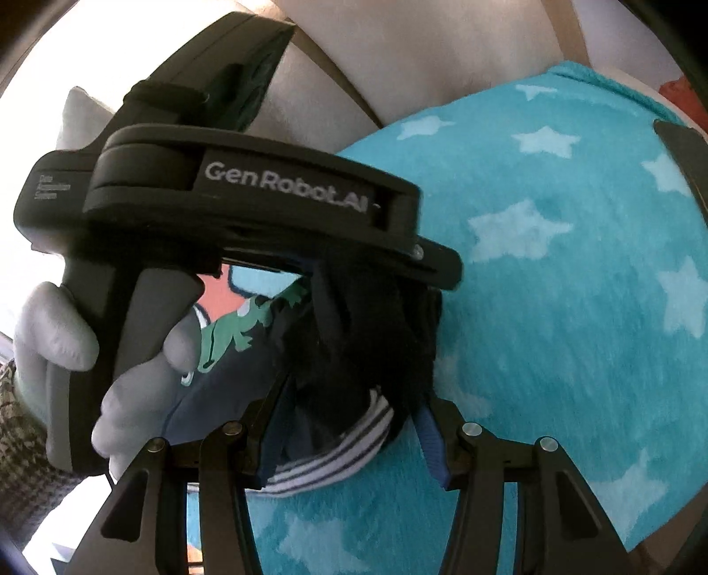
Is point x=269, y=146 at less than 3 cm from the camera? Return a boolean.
false
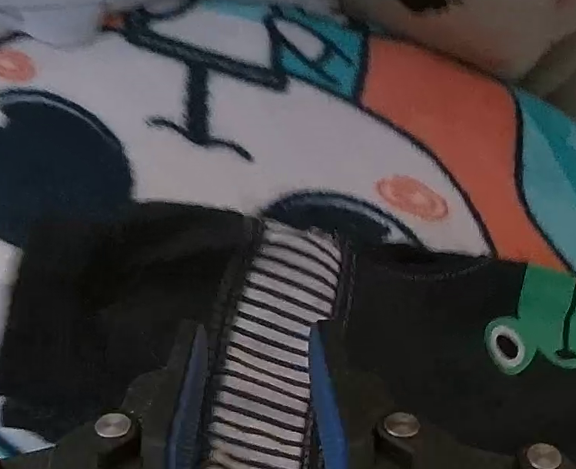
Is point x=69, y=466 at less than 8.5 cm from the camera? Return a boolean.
true
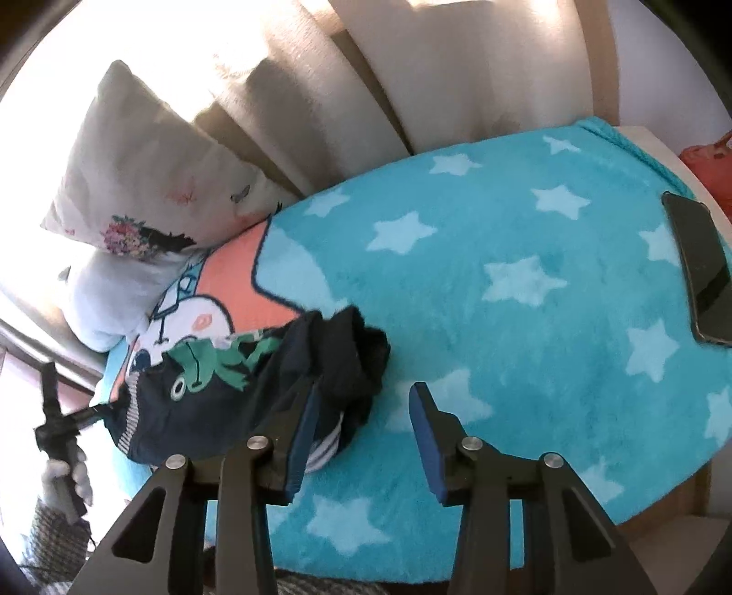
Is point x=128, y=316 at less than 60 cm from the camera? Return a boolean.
true
